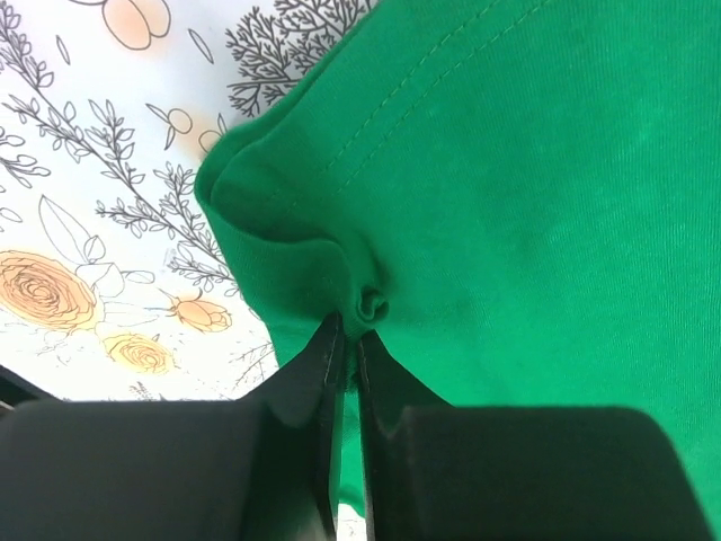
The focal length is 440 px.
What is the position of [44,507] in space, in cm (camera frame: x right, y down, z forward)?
(-2.1, 1.6, 3.0)

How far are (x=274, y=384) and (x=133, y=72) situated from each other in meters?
0.08

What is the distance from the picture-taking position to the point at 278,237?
0.13 metres

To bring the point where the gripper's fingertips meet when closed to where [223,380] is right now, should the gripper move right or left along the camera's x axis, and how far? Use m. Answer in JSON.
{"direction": "left", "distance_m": 0.051}

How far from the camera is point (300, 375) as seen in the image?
94mm

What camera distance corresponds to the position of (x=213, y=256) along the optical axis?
13.7 centimetres

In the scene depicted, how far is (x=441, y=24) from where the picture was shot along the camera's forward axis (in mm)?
91

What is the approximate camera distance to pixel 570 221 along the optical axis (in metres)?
0.12

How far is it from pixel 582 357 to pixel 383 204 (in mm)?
97

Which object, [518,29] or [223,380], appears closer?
[518,29]

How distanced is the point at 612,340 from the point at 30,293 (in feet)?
0.67

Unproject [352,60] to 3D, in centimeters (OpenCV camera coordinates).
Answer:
(0.0, -4.7, 9.6)

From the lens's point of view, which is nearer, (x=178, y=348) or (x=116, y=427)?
(x=116, y=427)

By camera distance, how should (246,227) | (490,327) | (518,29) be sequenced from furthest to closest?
1. (490,327)
2. (246,227)
3. (518,29)

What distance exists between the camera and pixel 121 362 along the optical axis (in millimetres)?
177

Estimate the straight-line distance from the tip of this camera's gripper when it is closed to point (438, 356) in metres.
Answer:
0.04

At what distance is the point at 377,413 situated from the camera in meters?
0.07

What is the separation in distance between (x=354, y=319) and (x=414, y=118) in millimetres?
61

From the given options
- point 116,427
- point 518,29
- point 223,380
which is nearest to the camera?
point 116,427

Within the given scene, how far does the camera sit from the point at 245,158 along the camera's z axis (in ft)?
0.36

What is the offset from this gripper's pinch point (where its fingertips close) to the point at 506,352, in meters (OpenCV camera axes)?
(0.057, 0.010, 0.009)

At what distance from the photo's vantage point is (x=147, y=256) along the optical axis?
0.14 metres

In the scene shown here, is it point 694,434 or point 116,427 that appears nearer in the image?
point 116,427

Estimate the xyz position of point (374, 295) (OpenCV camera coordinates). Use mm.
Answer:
(7, 7, 138)

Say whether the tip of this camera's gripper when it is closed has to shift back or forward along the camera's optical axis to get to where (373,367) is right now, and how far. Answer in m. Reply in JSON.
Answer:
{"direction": "back", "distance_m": 0.050}

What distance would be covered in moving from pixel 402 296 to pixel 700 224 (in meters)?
0.08
